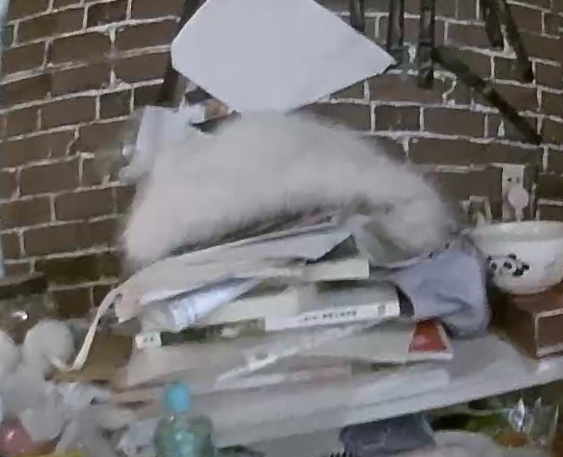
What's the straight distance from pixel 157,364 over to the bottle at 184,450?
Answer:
About 0.105 m apart.
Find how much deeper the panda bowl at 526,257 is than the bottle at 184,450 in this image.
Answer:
0.071 m more distance.
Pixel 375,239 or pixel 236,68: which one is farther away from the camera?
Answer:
Pixel 236,68, it's more distant.
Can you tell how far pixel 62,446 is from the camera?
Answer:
Its depth is about 0.420 m.
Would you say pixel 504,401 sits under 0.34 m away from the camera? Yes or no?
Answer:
No.
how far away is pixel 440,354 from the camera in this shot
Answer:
Depth: 0.414 m.
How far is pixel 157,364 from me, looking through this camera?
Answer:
Maybe 0.457 m.
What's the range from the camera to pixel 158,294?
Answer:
That's 0.449 m.
